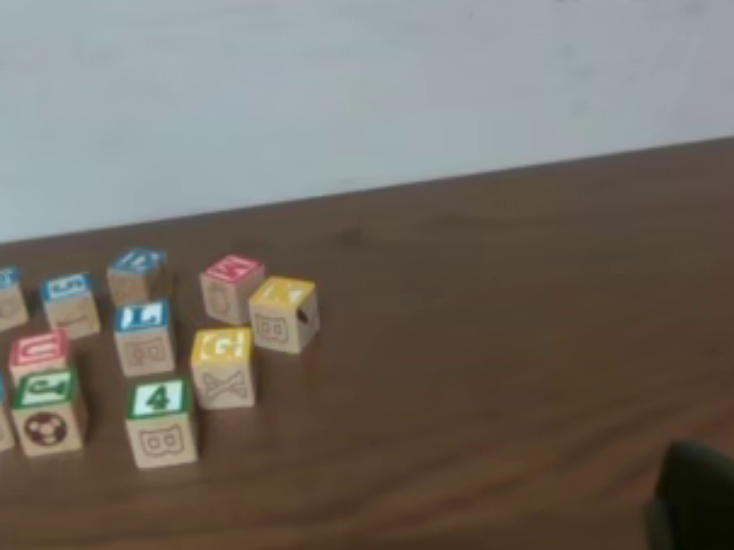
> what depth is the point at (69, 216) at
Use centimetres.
60.5 centimetres, roughly.
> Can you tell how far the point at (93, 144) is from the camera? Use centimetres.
It's 58.2 centimetres away.
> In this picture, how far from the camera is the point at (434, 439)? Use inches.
15.3 inches or so.
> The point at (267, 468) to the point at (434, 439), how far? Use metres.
It comes to 0.081 metres.
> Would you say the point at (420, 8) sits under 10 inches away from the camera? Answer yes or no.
No
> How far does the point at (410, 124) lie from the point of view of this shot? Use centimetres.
The point at (410, 124) sits about 63.2 centimetres away.
